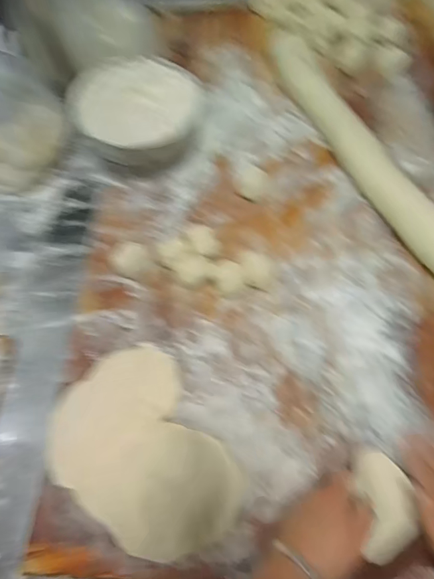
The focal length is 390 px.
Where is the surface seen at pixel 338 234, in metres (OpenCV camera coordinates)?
(0.184, -0.084, 0.591)

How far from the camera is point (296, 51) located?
0.708 metres

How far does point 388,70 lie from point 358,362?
54.7 cm

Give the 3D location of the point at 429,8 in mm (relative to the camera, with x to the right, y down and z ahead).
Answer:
(420, -553, 775)

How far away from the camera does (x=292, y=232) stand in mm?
594

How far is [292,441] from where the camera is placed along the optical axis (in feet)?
1.548

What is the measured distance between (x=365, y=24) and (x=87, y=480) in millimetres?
908

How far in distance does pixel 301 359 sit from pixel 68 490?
320 mm

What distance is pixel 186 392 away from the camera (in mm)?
496

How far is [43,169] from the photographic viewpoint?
66.1 centimetres

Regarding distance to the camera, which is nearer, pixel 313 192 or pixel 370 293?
pixel 370 293

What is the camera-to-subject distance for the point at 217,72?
747mm

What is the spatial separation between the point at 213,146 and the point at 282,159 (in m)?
0.120

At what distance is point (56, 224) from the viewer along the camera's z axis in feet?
2.024

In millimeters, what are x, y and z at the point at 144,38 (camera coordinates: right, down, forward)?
(-137, -478, 747)

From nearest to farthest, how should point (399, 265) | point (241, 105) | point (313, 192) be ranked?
point (399, 265) → point (313, 192) → point (241, 105)

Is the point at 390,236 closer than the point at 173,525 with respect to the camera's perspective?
No

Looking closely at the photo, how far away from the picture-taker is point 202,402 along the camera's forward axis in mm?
491

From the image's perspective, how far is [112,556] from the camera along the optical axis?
0.425 meters

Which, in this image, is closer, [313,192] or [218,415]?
[218,415]

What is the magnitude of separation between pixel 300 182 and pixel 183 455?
0.441m

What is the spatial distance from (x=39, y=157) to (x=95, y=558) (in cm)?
58.8

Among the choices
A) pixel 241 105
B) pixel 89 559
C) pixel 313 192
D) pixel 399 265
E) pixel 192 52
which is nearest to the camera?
pixel 89 559
